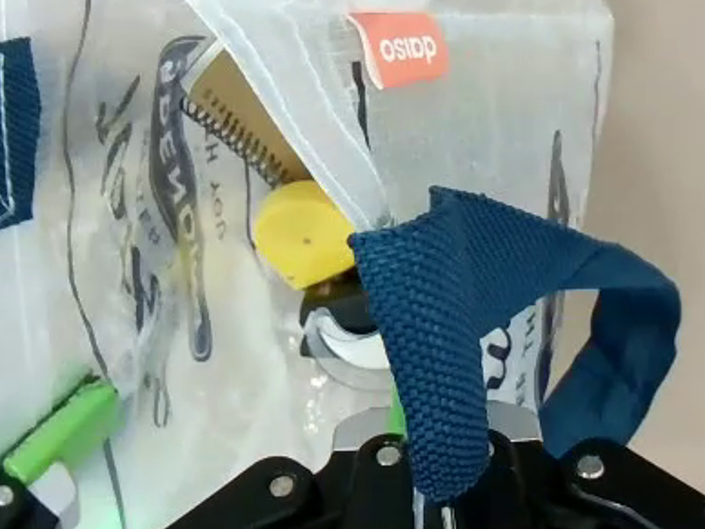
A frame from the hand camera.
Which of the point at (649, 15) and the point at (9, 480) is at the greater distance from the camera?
The point at (649, 15)
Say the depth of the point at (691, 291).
Approximately 36.5 cm
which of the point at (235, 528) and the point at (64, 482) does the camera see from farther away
The point at (64, 482)
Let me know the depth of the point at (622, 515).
Approximately 8.9 cm
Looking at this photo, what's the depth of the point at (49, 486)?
Approximately 13.6 cm
